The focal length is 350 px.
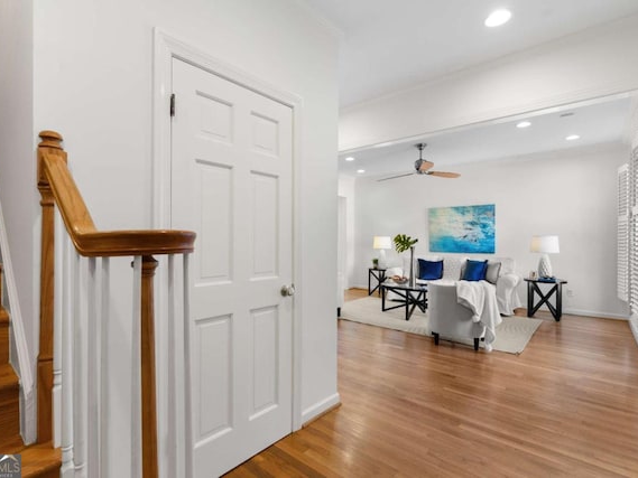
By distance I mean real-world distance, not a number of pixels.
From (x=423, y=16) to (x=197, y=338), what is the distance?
2530 mm

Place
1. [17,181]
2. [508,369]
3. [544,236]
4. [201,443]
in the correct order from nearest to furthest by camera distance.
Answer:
1. [17,181]
2. [201,443]
3. [508,369]
4. [544,236]

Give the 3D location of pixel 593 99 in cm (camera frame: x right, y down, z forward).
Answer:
(199, -102, 261)

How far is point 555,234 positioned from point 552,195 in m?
0.65

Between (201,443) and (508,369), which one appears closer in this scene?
(201,443)

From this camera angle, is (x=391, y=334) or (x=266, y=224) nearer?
(x=266, y=224)

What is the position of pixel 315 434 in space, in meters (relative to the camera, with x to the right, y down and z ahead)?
(-0.02, 1.23, 2.20)

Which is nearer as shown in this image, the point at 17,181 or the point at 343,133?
the point at 17,181

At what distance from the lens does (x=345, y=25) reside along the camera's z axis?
2.53m

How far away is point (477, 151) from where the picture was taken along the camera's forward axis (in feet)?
19.0

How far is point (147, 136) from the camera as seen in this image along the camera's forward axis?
149 cm

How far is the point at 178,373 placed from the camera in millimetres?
1567

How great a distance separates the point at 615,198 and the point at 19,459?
706cm

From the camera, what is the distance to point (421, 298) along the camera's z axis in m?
6.31

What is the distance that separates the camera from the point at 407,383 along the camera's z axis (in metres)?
2.98

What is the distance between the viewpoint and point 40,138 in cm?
117

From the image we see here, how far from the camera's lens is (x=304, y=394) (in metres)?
2.30

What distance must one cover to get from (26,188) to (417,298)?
526 centimetres

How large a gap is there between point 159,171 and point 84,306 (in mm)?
620

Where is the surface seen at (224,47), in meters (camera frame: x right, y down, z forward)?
(-0.49, -1.00, 1.82)

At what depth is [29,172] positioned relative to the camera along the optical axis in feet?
3.91

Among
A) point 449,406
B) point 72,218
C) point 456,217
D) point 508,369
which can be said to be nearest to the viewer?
point 72,218

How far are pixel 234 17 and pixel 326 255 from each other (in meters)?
1.54
